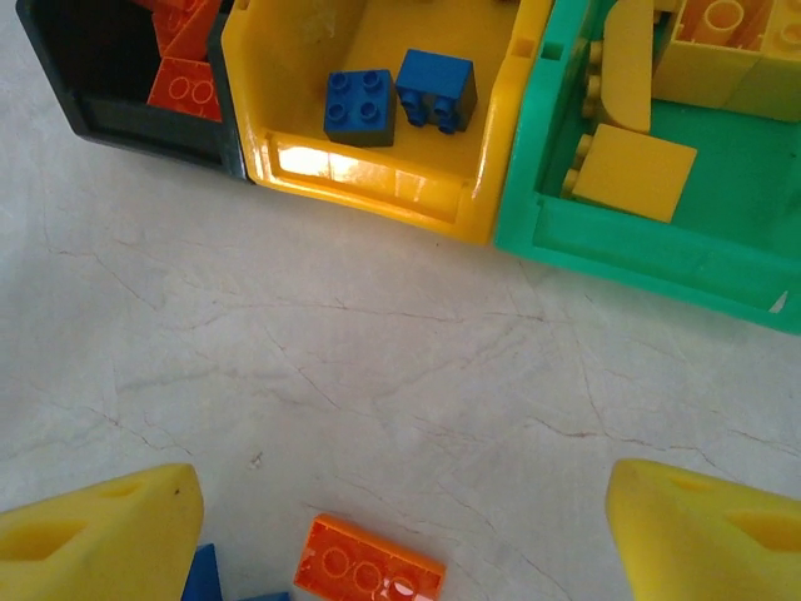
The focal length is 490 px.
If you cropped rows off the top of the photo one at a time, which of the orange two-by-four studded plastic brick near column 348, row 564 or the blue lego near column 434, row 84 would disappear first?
the blue lego
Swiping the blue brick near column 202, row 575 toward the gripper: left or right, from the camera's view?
right
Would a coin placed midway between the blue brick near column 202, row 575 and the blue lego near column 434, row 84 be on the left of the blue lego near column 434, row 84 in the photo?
yes
